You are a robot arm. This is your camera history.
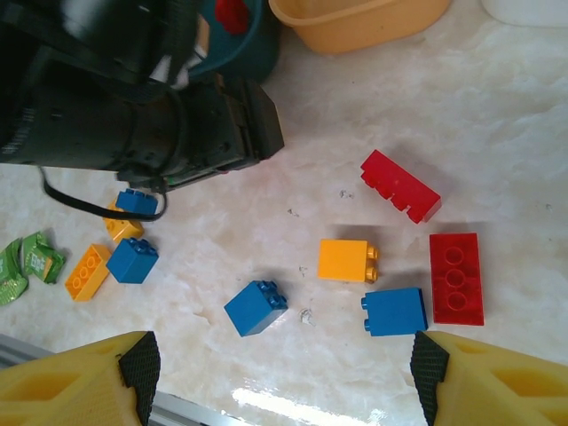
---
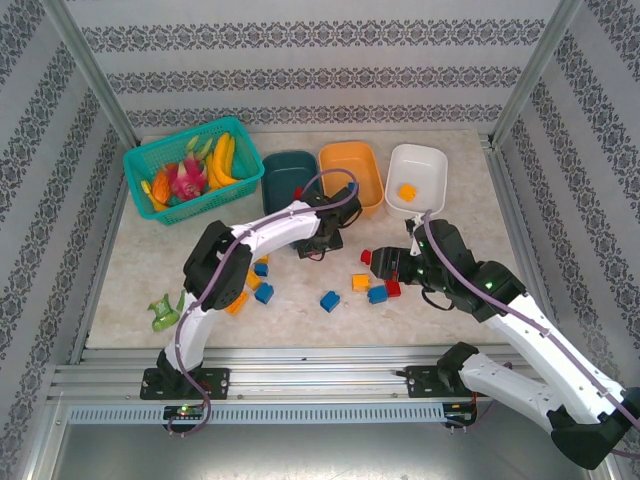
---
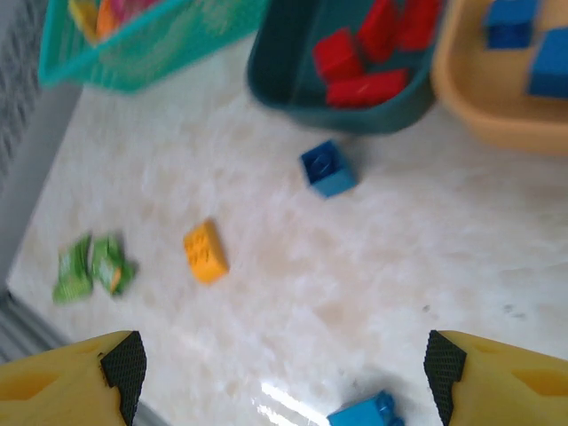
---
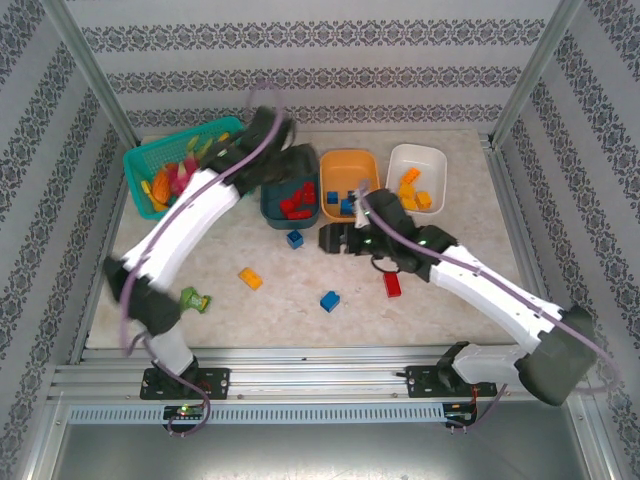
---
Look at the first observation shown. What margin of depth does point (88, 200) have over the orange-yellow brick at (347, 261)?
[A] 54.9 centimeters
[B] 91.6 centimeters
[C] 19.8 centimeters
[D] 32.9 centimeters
C
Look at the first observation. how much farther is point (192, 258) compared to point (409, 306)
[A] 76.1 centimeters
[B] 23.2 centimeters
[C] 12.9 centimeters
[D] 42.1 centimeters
C
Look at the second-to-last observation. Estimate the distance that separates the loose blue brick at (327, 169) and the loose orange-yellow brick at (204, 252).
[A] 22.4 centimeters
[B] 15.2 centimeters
B
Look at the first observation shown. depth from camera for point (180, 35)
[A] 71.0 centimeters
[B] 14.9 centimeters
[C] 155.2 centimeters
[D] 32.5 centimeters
B
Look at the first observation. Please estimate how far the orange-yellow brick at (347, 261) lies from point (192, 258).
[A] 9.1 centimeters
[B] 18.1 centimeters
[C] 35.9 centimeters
B
